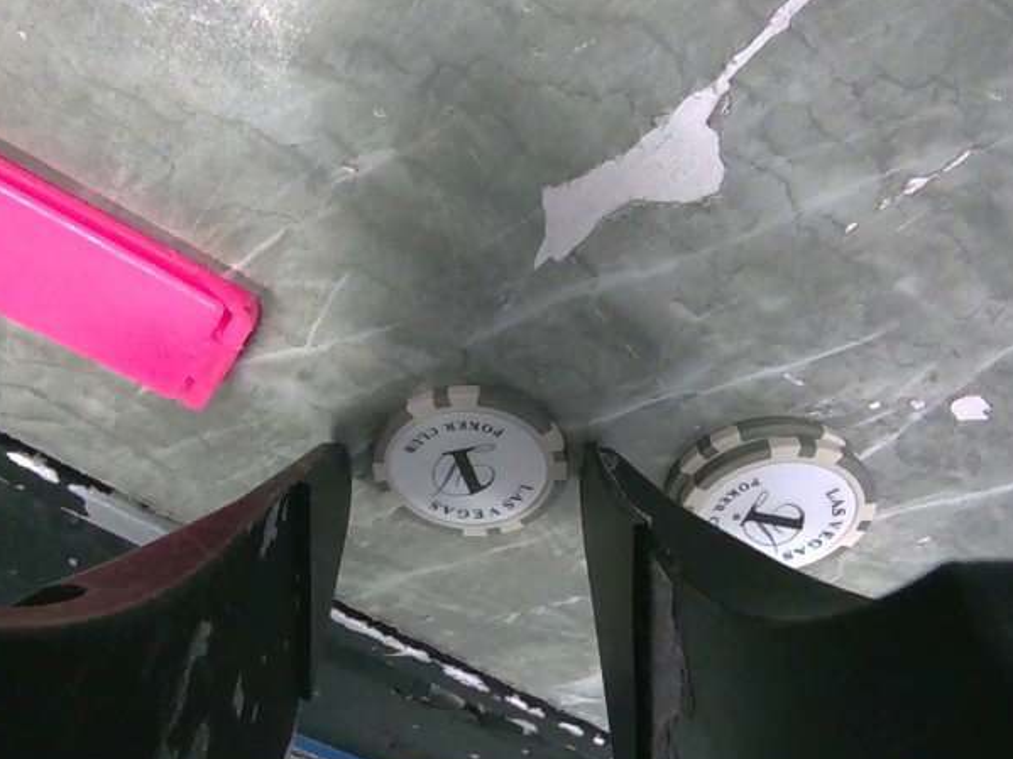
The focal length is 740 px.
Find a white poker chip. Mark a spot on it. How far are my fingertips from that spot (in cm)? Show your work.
Where the fingertips would meet: at (465, 461), depth ≈ 14.9 cm
White poker chip: at (467, 460), depth ≈ 14.8 cm
Ahead = object depth - fingertip depth = 14.8 - 14.9 = -0.1 cm
Right of the fingertips ≈ 0.1 cm
Down from the fingertips ≈ 0.0 cm
Total distance = √(ahead² + right² + down²) = √((-0.1)² + 0.1² + 0.0²) = 0.1 cm
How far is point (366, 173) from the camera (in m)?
0.115
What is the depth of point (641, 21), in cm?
10.1
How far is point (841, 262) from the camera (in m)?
0.122
